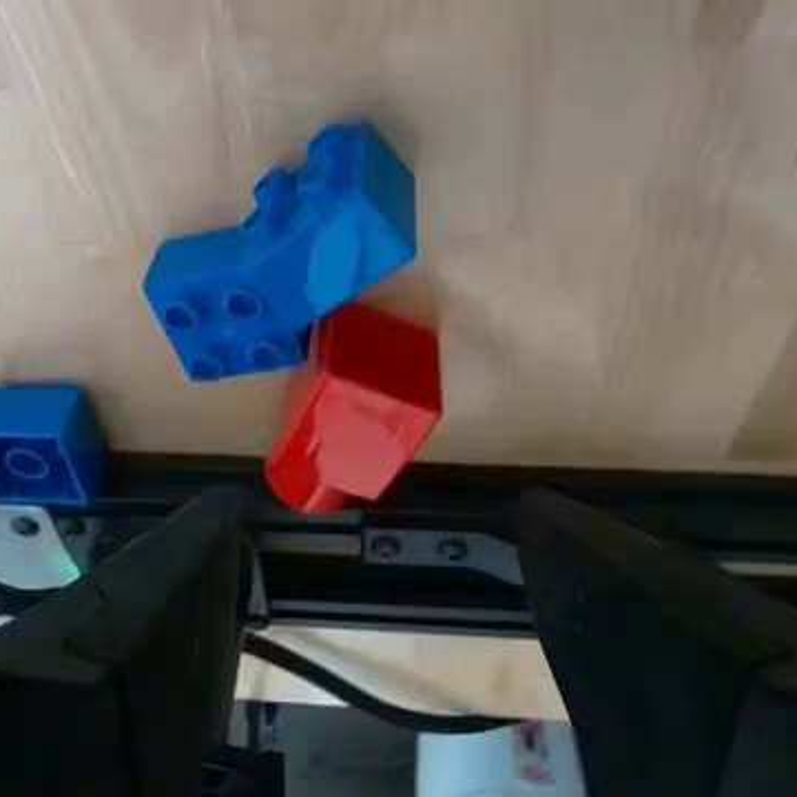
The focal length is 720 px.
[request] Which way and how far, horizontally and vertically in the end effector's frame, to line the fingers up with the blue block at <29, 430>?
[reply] left: 3.6 inches, then down: 0.8 inches
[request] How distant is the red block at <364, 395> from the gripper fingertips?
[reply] roughly 2.5 inches
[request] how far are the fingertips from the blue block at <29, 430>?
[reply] roughly 5.2 inches
